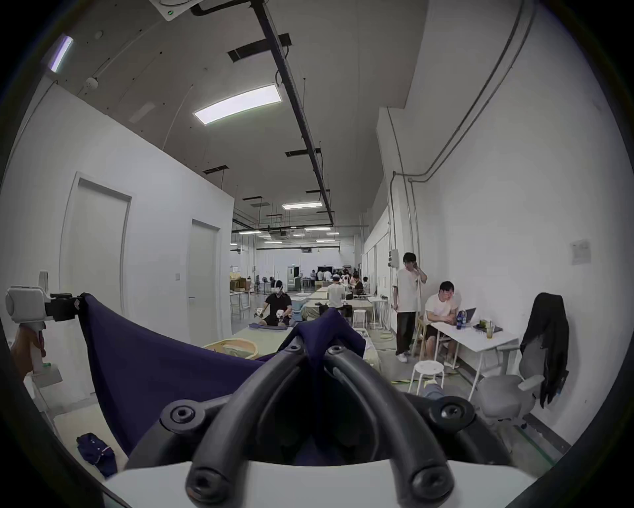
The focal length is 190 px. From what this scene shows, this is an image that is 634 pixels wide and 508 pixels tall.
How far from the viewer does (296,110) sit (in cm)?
221.4

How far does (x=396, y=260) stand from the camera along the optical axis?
3.582 metres

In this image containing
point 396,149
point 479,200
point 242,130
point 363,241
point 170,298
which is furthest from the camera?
point 363,241

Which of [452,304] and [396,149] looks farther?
[396,149]

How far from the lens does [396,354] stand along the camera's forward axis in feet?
8.543

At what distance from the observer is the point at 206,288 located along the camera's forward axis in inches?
120.64

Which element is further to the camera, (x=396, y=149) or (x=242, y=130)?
(x=242, y=130)

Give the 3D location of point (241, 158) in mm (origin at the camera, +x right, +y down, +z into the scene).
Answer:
(-2605, -3285, 5586)

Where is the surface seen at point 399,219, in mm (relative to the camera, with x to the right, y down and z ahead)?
(1633, -701, 3466)

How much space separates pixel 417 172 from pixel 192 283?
4745mm

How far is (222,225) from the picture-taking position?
3.530 meters

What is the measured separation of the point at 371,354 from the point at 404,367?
93.5 centimetres

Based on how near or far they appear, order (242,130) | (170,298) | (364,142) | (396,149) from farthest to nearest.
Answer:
1. (364,142)
2. (242,130)
3. (396,149)
4. (170,298)

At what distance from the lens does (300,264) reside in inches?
301.38

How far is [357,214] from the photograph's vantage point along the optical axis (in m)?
8.160

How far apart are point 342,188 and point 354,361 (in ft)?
28.372

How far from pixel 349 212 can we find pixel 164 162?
7280 millimetres

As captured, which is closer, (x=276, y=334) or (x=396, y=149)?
(x=276, y=334)

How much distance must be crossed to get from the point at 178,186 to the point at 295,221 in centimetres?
632.7

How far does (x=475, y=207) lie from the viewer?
1.785 meters

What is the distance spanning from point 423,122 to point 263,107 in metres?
3.593

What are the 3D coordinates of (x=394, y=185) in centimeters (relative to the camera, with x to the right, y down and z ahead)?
(164.0, -147.7, 360.3)

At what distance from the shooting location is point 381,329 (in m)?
4.244
